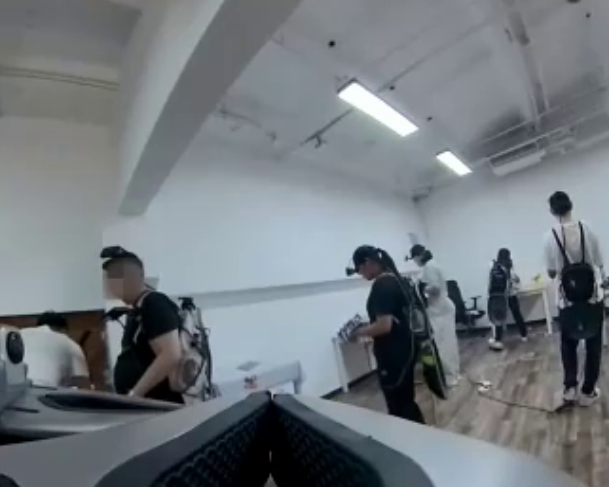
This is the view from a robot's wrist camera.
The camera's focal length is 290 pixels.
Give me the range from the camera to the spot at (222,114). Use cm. About 251.0 cm from the camera.
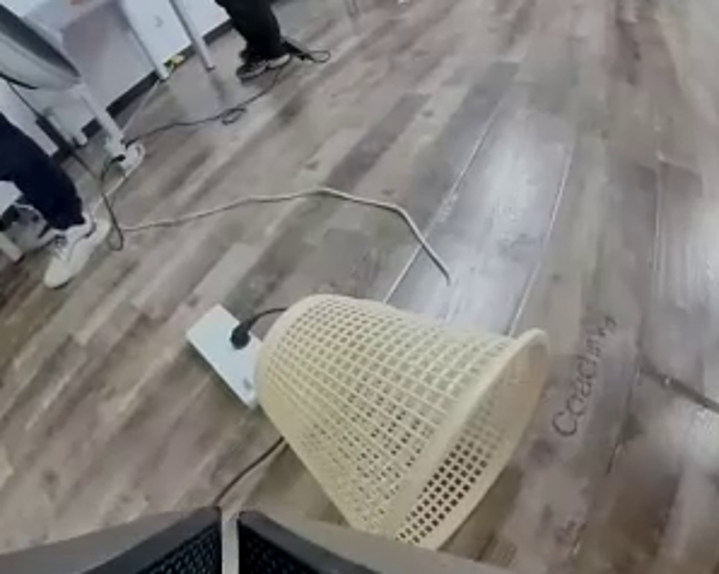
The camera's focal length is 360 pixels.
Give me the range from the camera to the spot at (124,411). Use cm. About 57.0 cm from the camera.
